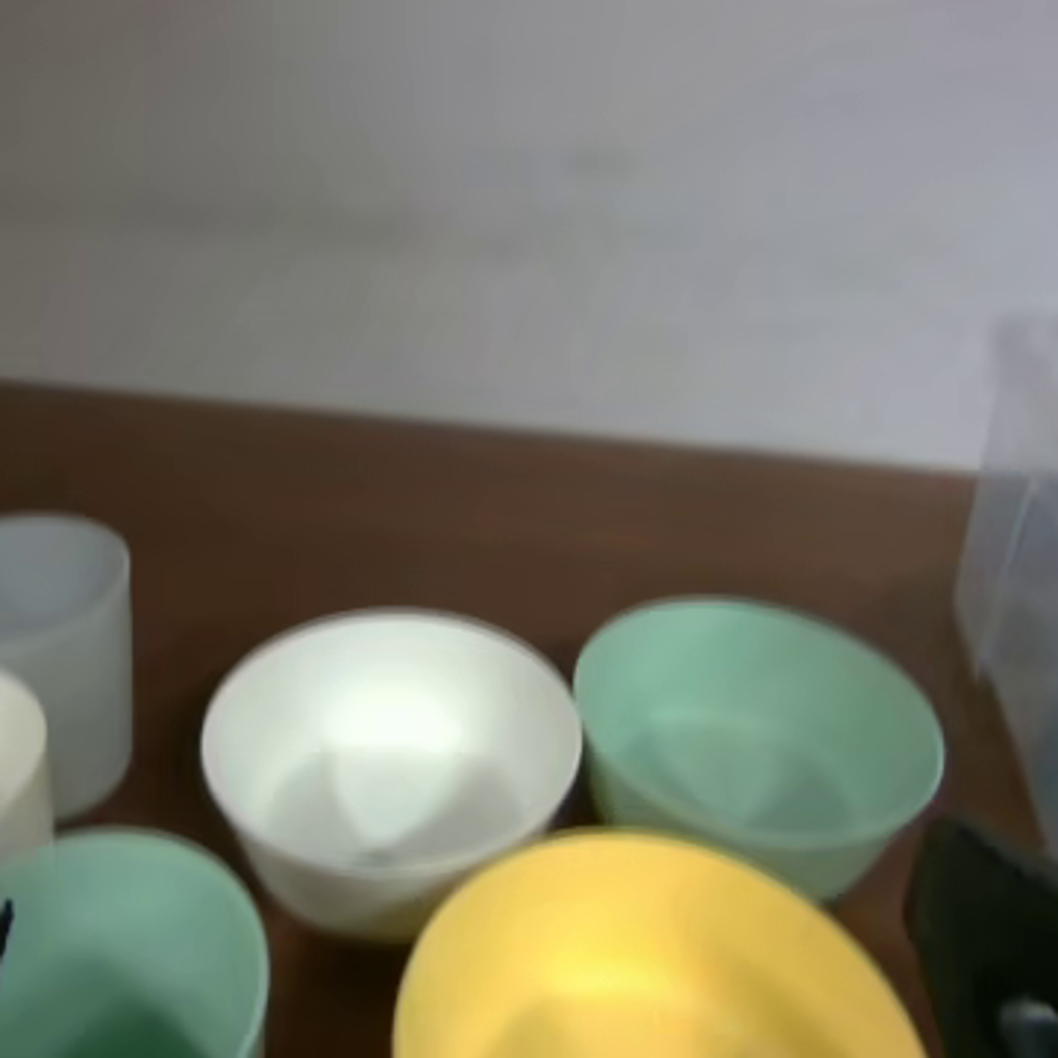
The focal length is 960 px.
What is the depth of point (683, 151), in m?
0.539
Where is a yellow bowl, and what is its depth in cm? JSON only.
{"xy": [621, 944], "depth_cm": 26.5}
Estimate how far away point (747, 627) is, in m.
0.367
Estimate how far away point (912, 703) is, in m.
0.321
